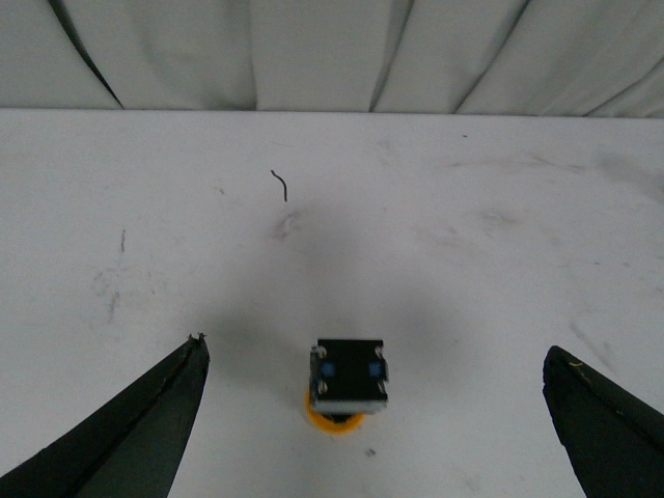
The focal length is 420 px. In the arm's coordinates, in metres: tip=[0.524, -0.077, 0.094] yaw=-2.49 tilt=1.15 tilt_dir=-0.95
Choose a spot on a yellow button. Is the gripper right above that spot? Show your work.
Yellow button: at (350, 382)
Spot straight below the gripper: (318, 462)
Offset right in the image ≈ 0.008 m
Offset up in the image ≈ 0.020 m
Image right, in the arm's axes = (cos(yaw), sin(yaw)) = (cos(-2.49), sin(-2.49)) = (-0.795, -0.606)
Image up, in the arm's axes = (-sin(yaw), cos(yaw)) = (0.606, -0.795)
Move = offset right × image right + offset up × image up = 0.008 × (-0.795, -0.606) + 0.020 × (0.606, -0.795) = (0.006, -0.021) m
New position = tip + move = (0.524, -0.077) + (0.006, -0.021) = (0.530, -0.098) m
Distance to move = √(0.006² + (-0.021)²) = 0.022 m
Lined up (within 0.02 m)? 0.022 ≥ 0.02, so no
